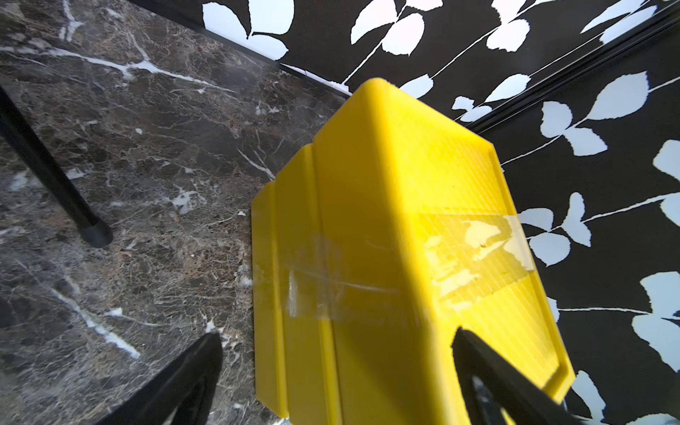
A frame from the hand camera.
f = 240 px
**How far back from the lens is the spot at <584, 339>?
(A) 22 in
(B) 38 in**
A

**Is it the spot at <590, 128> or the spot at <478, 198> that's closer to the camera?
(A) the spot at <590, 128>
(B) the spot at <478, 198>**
B

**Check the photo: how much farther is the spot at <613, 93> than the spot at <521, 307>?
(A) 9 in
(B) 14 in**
B

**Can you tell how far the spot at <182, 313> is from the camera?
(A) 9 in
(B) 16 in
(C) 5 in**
A

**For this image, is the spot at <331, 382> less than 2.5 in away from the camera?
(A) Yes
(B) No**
B

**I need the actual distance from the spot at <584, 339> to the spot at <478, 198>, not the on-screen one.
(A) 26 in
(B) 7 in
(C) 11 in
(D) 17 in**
A

